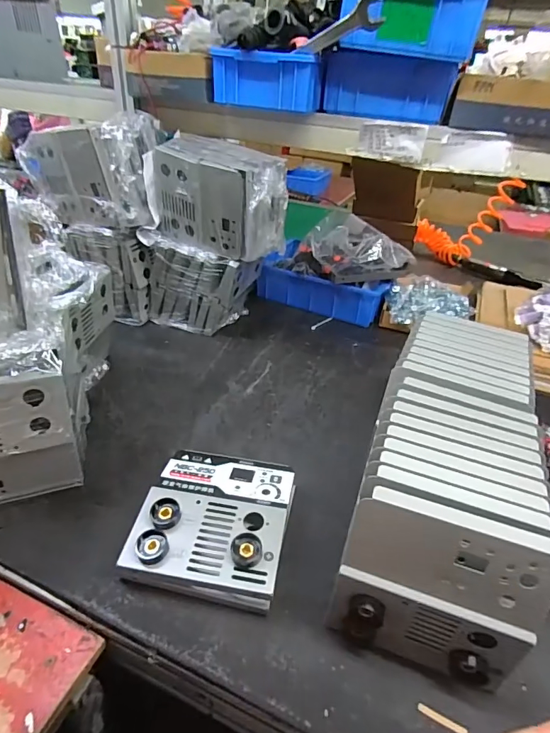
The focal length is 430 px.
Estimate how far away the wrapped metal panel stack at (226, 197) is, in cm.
77.0
